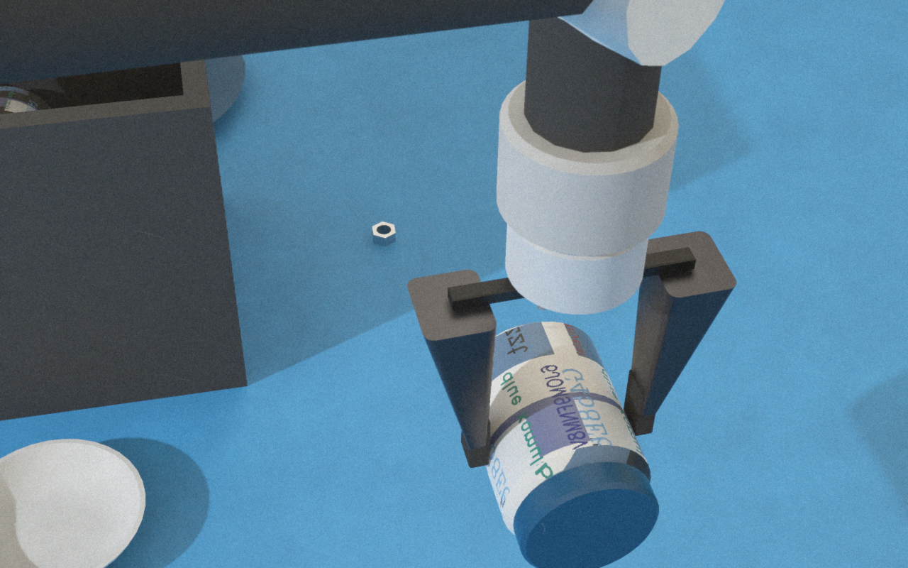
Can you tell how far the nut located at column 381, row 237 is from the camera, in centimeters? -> 95.2cm
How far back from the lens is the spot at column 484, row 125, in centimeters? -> 106.8cm
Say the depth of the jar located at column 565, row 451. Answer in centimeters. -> 56.1cm
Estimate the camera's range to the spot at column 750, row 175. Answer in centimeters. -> 102.6cm
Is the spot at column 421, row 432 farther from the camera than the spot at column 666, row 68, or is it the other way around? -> The spot at column 666, row 68
